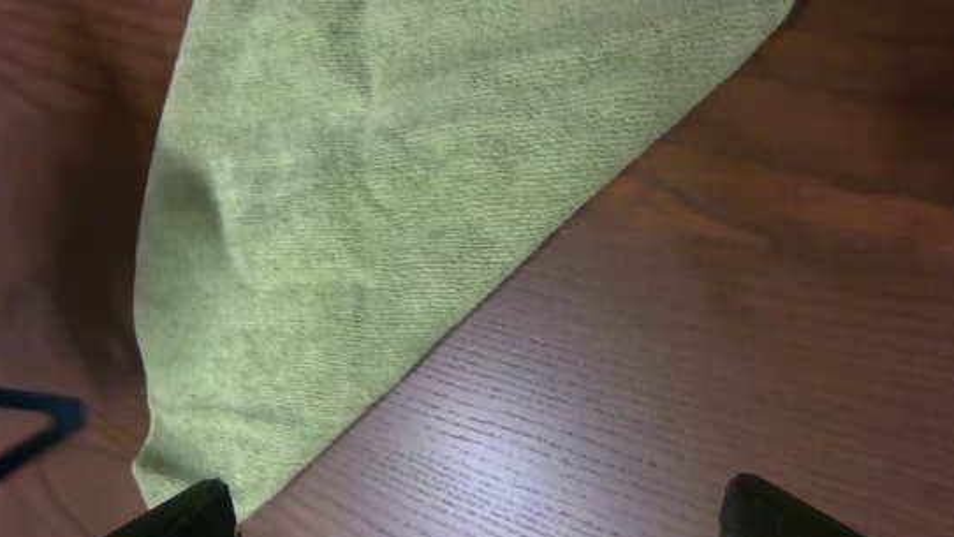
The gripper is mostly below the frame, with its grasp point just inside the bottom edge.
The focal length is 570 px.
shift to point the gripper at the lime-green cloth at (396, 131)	3.0 cm to the left and 4.3 cm up
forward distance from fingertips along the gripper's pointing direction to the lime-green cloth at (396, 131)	17.0 cm
